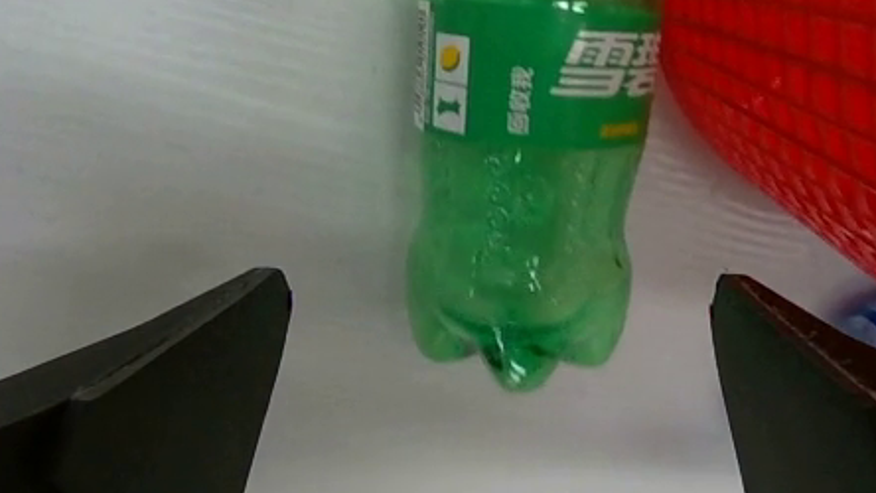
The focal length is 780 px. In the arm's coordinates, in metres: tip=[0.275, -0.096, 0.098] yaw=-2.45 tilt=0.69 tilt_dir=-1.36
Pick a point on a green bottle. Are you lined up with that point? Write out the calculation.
Green bottle: at (535, 77)
Spot straight below the gripper: (435, 218)
Gap right in the image ≈ 0.019 m
Gap up in the image ≈ 0.037 m
Image right, in the arm's axes = (cos(yaw), sin(yaw)) = (cos(-2.45), sin(-2.45)) = (-0.770, -0.638)
Image up, in the arm's axes = (-sin(yaw), cos(yaw)) = (0.638, -0.770)
Move = gap right × image right + gap up × image up = 0.019 × (-0.770, -0.638) + 0.037 × (0.638, -0.770) = (0.009, -0.041) m
Target = tip + move = (0.275, -0.096) + (0.009, -0.041) = (0.284, -0.137) m
Distance to move = √(0.009² + (-0.041)²) = 0.042 m
Lined up (within 0.02 m)? 0.042 ≥ 0.02, so no
